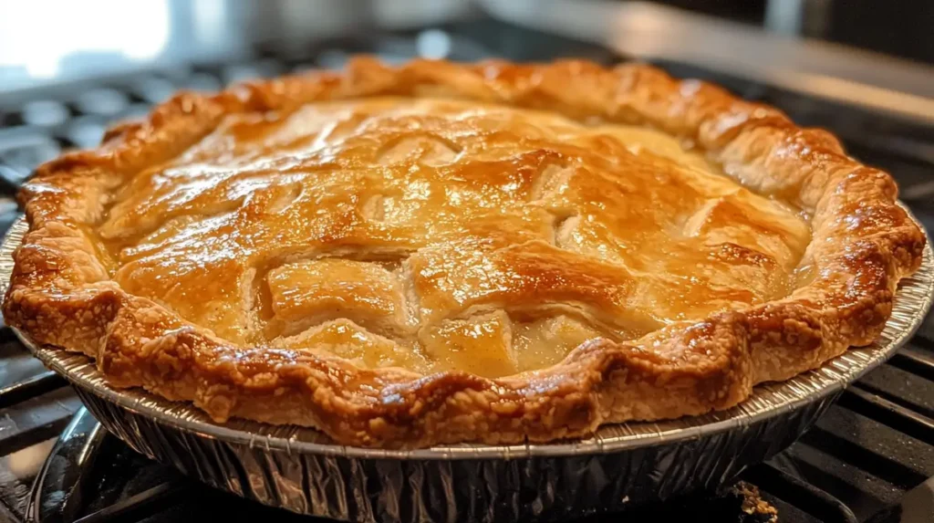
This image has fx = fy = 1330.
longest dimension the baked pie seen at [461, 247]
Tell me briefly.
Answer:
Tip to tip, the baked pie seen at [461, 247] measures about 23.5 cm.
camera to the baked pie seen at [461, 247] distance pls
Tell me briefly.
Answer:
From the lens, the baked pie seen at [461, 247] is about 34.1 cm away.
